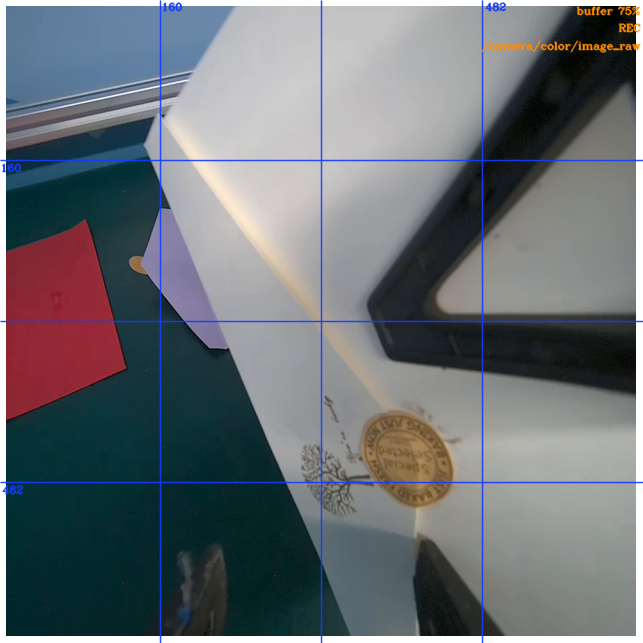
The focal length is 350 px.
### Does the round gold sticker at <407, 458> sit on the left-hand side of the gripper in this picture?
No

